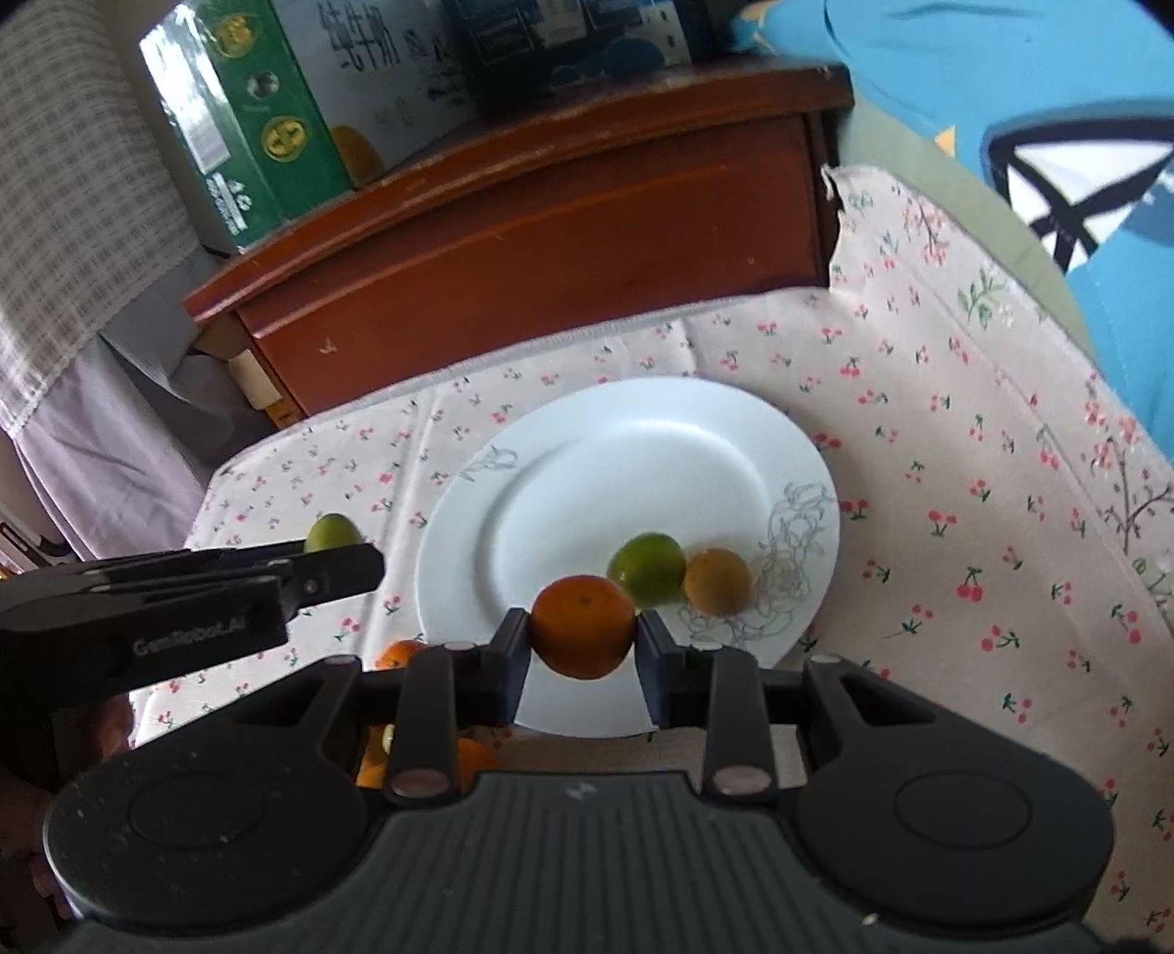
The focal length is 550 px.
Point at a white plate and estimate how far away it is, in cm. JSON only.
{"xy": [687, 459], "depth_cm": 28.1}
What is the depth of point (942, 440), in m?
0.239
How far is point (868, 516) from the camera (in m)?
0.228
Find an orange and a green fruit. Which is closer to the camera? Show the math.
Orange: pixel (580, 621), depth ≈ 13.2 cm
Green fruit: pixel (650, 564), depth ≈ 21.7 cm
Comparison: 13.2 < 21.7
Closer: orange
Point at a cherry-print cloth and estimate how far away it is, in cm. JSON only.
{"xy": [1000, 581], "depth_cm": 18.0}
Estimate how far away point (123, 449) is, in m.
0.473
